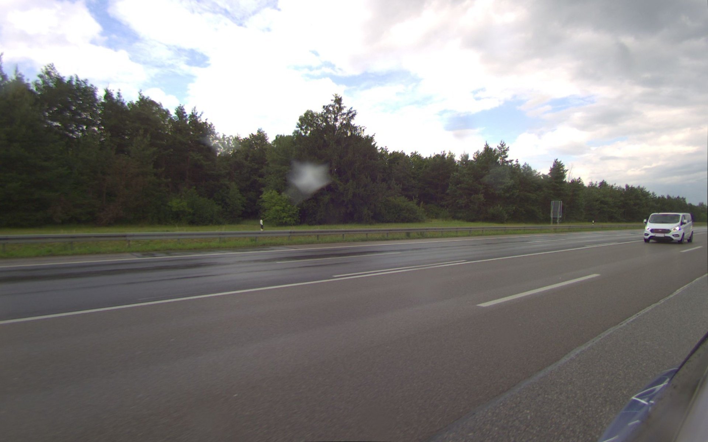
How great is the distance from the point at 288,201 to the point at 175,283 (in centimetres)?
2731

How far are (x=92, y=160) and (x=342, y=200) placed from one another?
894 inches

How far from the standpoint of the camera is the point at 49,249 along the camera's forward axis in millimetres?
14302

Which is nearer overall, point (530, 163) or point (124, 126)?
point (124, 126)

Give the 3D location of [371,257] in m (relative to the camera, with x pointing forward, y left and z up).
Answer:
(13.39, -0.82, -1.44)

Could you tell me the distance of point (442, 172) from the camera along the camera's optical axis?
64.8m

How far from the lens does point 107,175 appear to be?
97.8ft

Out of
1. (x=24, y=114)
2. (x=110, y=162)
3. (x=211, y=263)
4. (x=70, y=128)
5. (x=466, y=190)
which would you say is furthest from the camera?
(x=466, y=190)

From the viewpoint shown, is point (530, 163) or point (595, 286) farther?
point (530, 163)

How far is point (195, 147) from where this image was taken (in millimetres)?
42167

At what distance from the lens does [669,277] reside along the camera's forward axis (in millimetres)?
9351

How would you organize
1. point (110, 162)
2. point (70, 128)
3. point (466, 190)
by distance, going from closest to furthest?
1. point (110, 162)
2. point (70, 128)
3. point (466, 190)

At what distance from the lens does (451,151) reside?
245 ft

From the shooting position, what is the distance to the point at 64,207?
89.6 feet

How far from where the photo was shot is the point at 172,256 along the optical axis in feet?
44.6

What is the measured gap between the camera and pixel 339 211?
36.3 meters

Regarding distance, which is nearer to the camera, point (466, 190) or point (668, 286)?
point (668, 286)

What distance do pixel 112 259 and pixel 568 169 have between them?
7564cm

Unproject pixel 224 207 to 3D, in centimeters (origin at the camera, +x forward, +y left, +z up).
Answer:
(3858, 1320, 94)

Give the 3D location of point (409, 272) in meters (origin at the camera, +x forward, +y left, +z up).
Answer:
(10.08, -1.67, -1.48)

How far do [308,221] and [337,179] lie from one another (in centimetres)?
493

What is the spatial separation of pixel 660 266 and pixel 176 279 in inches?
557

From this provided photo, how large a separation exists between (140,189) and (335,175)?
56.8ft
